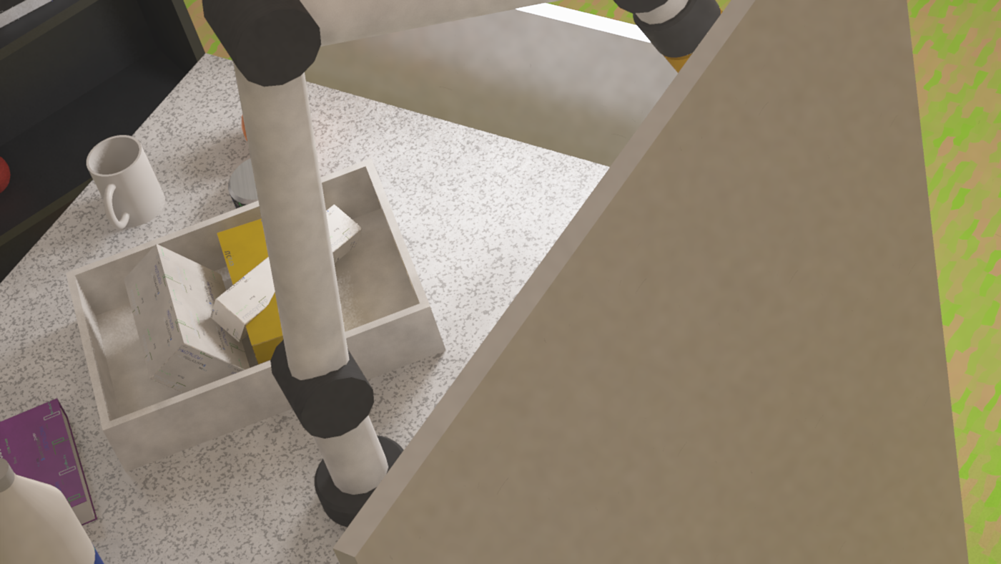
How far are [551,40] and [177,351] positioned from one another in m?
0.59

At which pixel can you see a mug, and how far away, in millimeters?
[125,182], 2712 millimeters

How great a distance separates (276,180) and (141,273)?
0.56 m

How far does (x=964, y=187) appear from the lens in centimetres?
350.6

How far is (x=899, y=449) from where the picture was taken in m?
2.54

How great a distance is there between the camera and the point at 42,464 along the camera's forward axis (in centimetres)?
248.5

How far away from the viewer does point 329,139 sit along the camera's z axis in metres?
2.79

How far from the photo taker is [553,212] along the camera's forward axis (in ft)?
8.62

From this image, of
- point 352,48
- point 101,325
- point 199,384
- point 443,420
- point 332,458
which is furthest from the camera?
point 352,48

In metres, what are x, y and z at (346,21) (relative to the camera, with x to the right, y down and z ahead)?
(-0.135, -0.228, 1.973)

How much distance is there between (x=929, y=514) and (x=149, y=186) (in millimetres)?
1021

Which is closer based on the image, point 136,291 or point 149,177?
point 136,291

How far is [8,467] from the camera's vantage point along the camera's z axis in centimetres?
211.2

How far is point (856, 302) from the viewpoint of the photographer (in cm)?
230.5

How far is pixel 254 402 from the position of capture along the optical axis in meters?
2.48

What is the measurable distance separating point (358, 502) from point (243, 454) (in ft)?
0.62

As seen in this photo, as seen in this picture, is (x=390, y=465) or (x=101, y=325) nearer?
(x=390, y=465)

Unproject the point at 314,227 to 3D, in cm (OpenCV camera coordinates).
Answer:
(-17.3, -5.0, 210.1)
